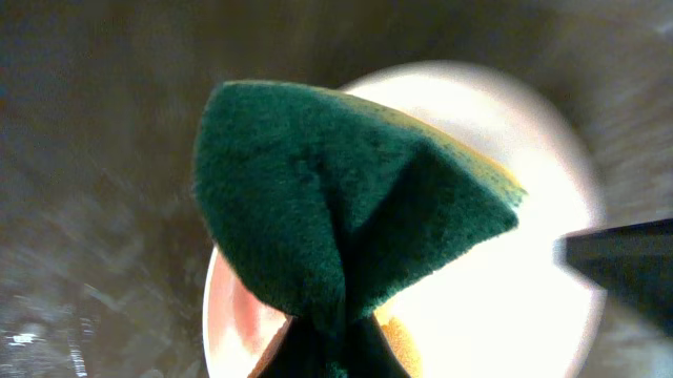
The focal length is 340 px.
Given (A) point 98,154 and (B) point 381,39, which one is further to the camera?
(B) point 381,39

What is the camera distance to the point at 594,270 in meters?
0.161

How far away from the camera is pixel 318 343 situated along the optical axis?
6.7cm

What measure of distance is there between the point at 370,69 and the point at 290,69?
0.035 m

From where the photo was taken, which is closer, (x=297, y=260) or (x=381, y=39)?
(x=297, y=260)

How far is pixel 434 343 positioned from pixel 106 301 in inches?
5.68

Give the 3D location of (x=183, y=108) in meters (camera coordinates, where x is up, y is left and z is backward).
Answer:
(0.030, 0.057, -0.125)

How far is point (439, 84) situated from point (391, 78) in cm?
2.4

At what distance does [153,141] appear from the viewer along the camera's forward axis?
0.404 feet

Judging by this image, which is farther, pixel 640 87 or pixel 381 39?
pixel 640 87

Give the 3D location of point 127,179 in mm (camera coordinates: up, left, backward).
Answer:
(4, 75, -122)

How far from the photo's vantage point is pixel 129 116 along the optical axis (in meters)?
0.120

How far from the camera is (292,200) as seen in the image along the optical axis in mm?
80

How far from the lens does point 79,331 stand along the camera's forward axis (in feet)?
0.400

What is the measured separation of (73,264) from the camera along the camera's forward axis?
0.119 meters

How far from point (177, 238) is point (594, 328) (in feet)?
0.781

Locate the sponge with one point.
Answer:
(337, 210)

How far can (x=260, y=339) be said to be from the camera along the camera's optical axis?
0.141 meters
